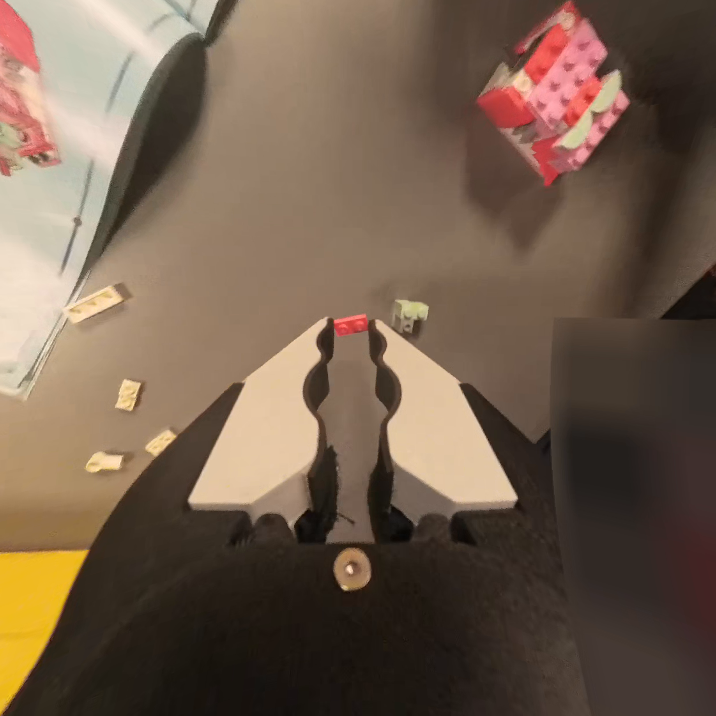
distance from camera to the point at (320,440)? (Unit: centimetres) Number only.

7.7

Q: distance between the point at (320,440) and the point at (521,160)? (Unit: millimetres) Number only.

185

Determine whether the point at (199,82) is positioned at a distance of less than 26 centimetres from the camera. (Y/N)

Y

